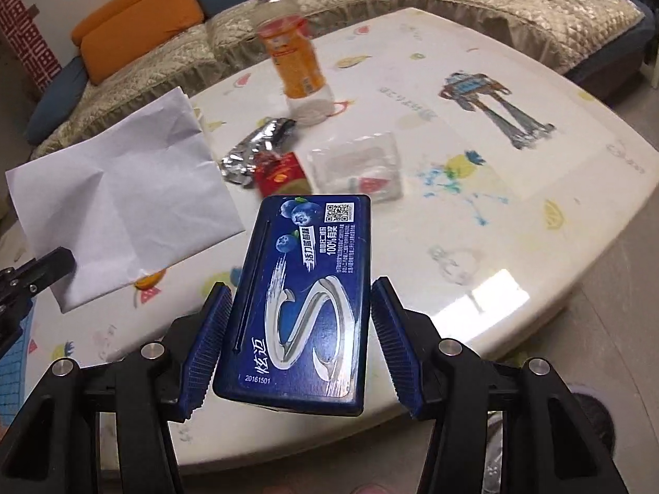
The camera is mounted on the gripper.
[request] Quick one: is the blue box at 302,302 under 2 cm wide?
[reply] No
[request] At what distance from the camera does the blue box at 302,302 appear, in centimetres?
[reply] About 10.5 cm
